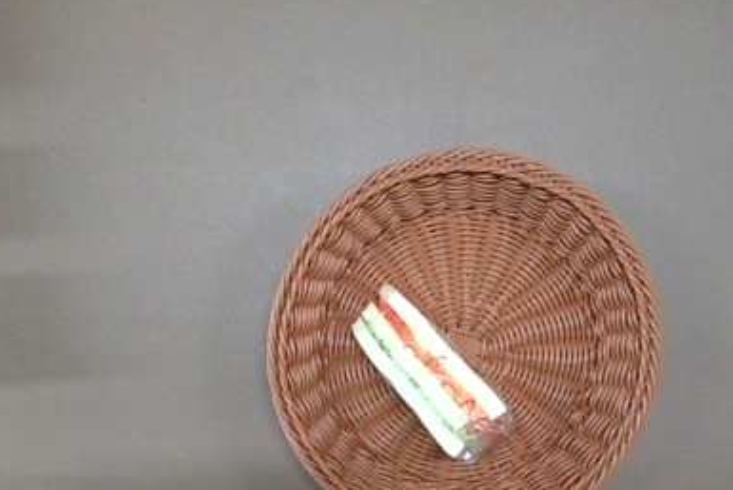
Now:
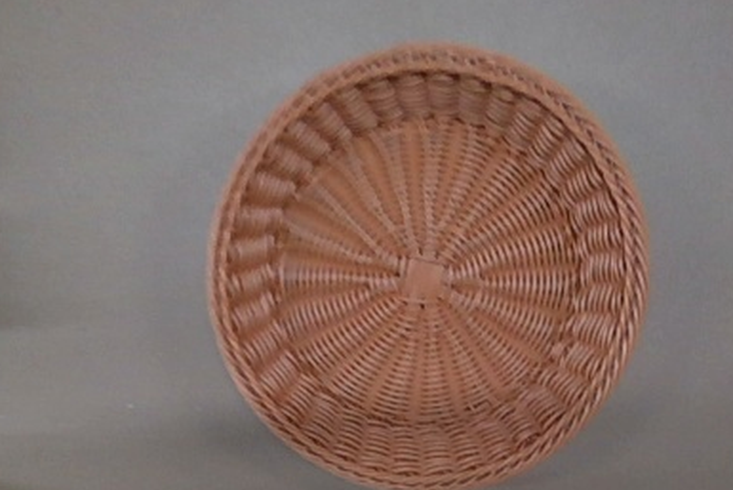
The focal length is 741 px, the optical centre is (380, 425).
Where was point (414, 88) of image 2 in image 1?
[459, 184]
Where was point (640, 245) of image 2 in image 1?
[654, 328]
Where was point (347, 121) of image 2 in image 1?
[398, 208]
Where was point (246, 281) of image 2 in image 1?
[300, 344]
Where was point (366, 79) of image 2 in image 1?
[420, 174]
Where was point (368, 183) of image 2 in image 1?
[412, 263]
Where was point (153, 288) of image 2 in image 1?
[209, 347]
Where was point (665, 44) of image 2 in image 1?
[675, 156]
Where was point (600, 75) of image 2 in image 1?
[619, 179]
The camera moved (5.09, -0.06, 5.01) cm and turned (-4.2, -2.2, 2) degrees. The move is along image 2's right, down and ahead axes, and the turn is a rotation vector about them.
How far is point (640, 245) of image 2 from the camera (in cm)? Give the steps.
In image 1: (654, 328)
Lens distortion: small
Corrected for the turn = (654, 328) rotated by (4.2, 2.2, -2) degrees = (686, 260)
Parallax in x = 686 − 640 = 46 px
Pixels from centre = 686 − 380 = 306 px
Depth = (focal length × move right − pixels from centre × move ahead) / parallax = (741 × 5.09 − 306 × 5.01) / 46 = (3771.69 − 1533.06) / 46 = 2238.63 / 46 = 48.7 cm
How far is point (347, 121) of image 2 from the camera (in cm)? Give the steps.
In image 1: (398, 208)
Lens distortion: small
Corrected for the turn = (398, 208) rotated by (4.2, 2.2, -2) degrees = (419, 146)
Parallax in x = 419 − 347 = 72 px
Pixels from centre = 419 − 380 = 39 px
Depth = (focal length × move right − pixels from centre × move ahead) / parallax = (741 × 5.09 − 39 × 5.01) / 72 = (3771.69 − 195.39) / 72 = 3576.3 / 72 = 49.7 cm
